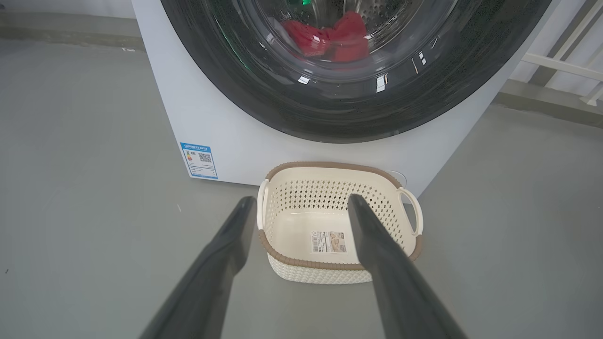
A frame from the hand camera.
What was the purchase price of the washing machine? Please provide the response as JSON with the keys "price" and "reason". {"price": null, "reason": "The purchase price cannot be determined from the photo."}
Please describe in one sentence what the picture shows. Two dark gripper fingers extend toward a cream-coloured basket with a brown rim, which rests on a grey floor in front of a white front-loading machine with red fabric inside.
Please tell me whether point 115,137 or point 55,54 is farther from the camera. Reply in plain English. Point 55,54 is farther.
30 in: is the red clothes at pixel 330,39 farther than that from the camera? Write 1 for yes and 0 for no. 0
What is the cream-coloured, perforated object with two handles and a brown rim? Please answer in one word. Basket
